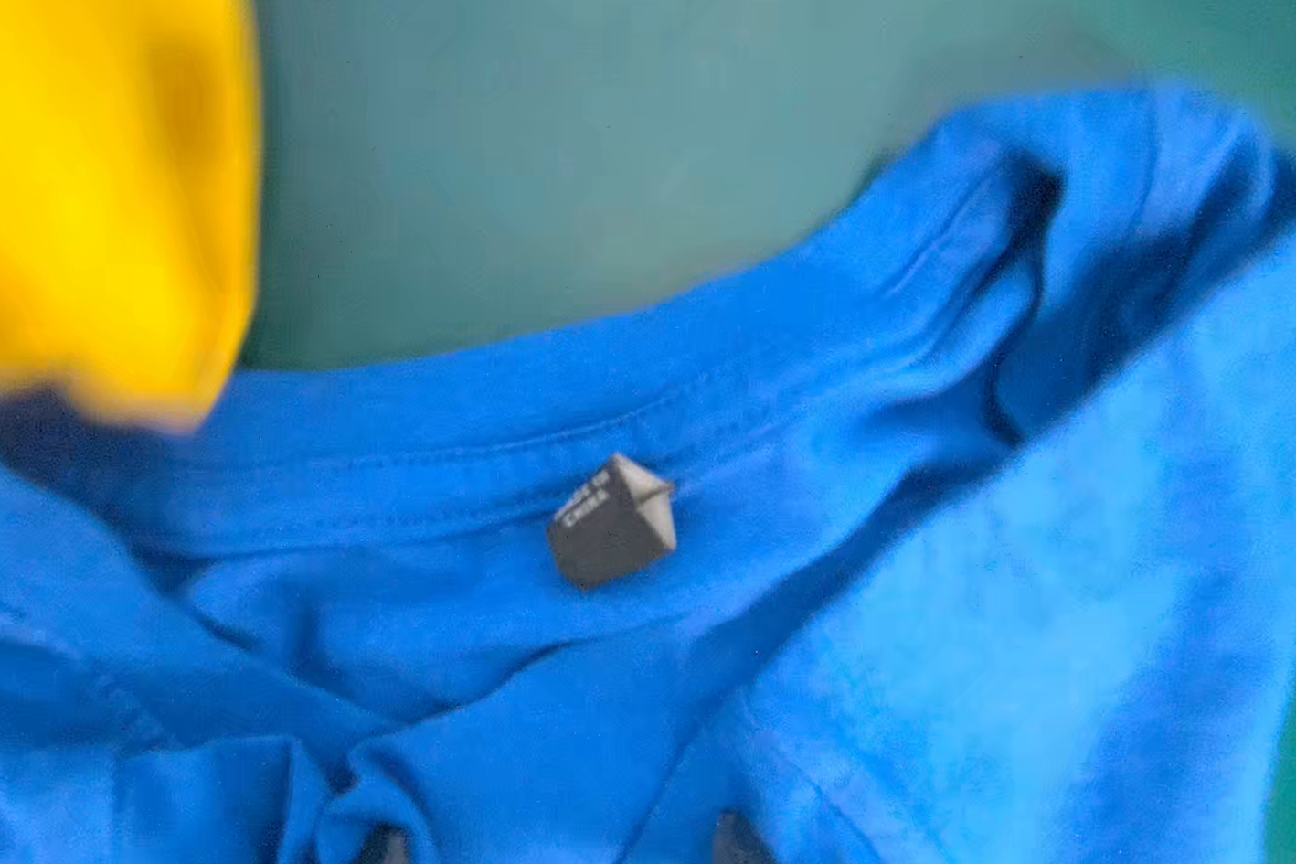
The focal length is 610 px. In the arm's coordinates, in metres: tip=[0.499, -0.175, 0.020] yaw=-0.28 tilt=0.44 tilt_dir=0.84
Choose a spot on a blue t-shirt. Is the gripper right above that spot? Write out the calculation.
Blue t-shirt: pixel (89, 674)
Going straight down, the gripper lands at: (560, 797)
Error right in the picture ≈ -0.067 m
Error up in the picture ≈ 0.021 m
Picture right, in the arm's axes = (cos(yaw), sin(yaw)) = (cos(-0.28), sin(-0.28)) = (0.961, -0.276)
Picture up, in the arm's axes = (-sin(yaw), cos(yaw)) = (0.276, 0.961)
Move = error right × picture right + error up × picture up = -0.067 × (0.961, -0.276) + 0.021 × (0.276, 0.961) = (-0.059, 0.039) m
New position = tip + move = (0.499, -0.175) + (-0.059, 0.039) = (0.440, -0.136) m
Distance to move = √((-0.059)² + 0.039²) = 0.071 m
Lined up (within 0.02 m)? 0.071 ≥ 0.02, so no
